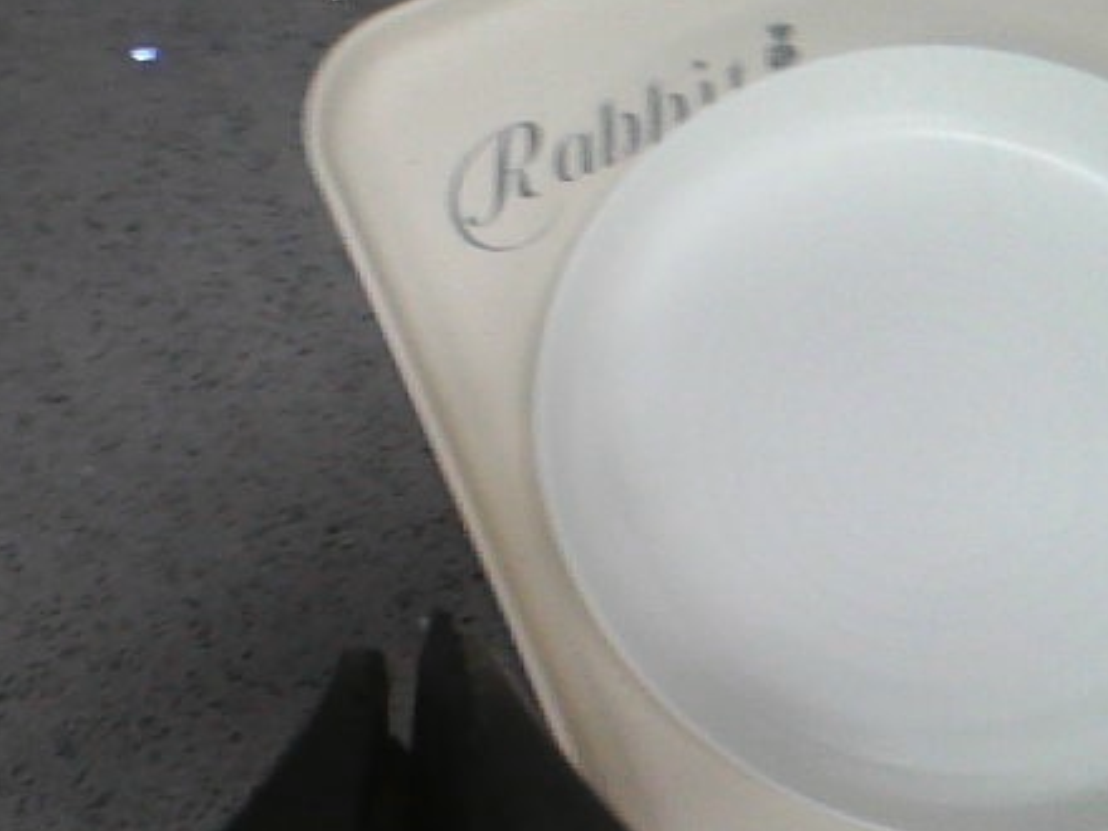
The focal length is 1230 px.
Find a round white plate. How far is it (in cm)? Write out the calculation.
Position in the image: (885, 376)
Edge pixels: (881, 51), (881, 824)
Apparent size = 824 - 51 = 773 px
True size ≈ 18.1 cm
Distance from the camera = focal length × true size / apparent size = 1230 × 18.1 / 773 = 28.8 cm
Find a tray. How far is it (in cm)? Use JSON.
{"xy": [477, 117], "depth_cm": 33.1}
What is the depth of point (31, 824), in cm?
29.8
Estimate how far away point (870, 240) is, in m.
0.308
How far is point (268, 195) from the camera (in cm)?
33.5
